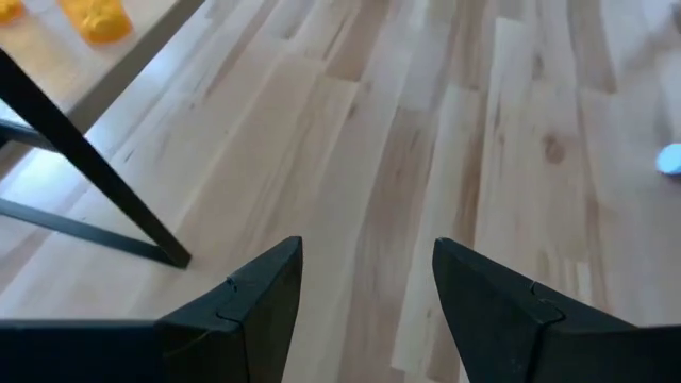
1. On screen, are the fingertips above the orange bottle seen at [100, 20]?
no
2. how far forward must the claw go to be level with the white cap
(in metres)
0.204 m
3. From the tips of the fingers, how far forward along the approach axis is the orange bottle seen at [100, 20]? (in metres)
0.069 m
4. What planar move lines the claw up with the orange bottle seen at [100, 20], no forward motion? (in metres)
0.116 m to the left / 0.076 m up
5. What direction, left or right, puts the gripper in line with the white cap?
right
